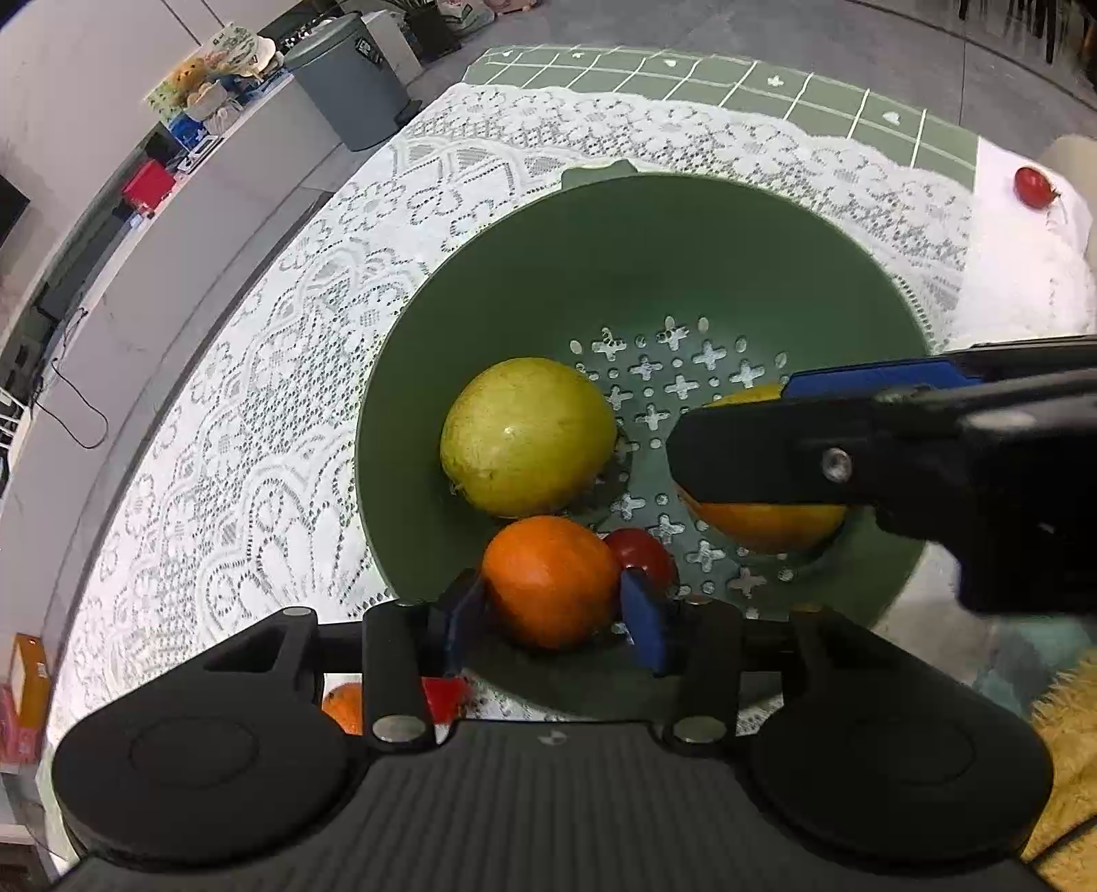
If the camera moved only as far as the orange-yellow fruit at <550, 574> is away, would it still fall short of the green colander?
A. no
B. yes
B.
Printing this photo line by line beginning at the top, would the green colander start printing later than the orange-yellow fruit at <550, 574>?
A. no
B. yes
A.
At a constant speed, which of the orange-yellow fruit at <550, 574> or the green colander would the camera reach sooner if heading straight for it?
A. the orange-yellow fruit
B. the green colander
A.
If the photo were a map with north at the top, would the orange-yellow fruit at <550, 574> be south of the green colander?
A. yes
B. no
A.
